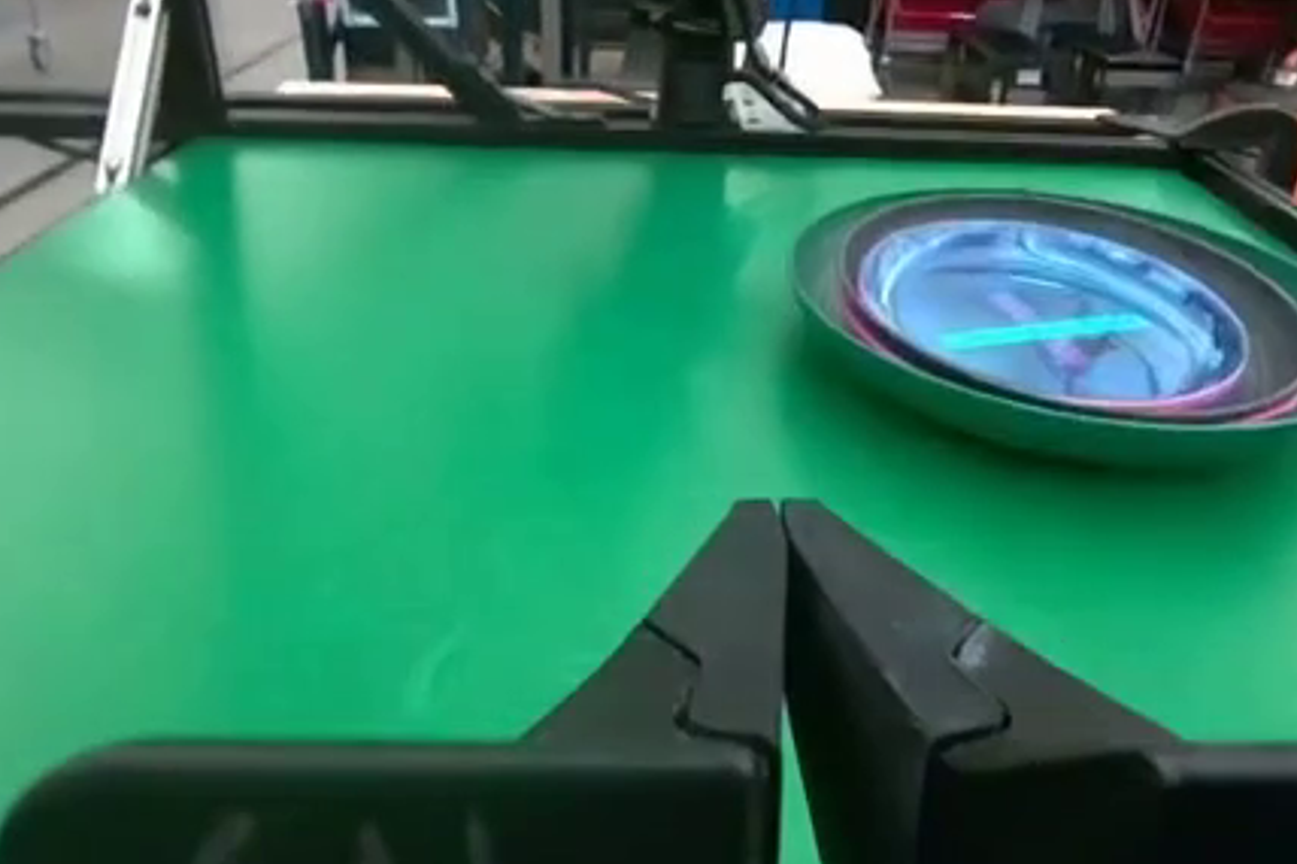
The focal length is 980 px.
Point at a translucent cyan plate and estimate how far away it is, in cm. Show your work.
Position in the image: (1053, 313)
Edges: (861, 261), (1245, 363)
Size in the image = sqrt((1245 - 861)^2 + (363 - 261)^2) = 397 px
Physical size: about 16.2 cm
Depth = focal length * physical size / size in the image = 980 * 16.2 / 397 = 40.0 cm
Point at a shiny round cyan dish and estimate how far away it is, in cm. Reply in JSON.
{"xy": [1195, 331], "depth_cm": 42.0}
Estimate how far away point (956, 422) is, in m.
0.37
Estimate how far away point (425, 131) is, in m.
0.70
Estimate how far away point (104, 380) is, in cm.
40.8
